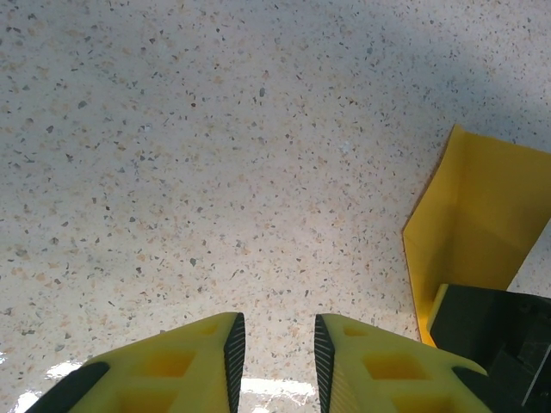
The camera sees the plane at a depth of 0.242m.
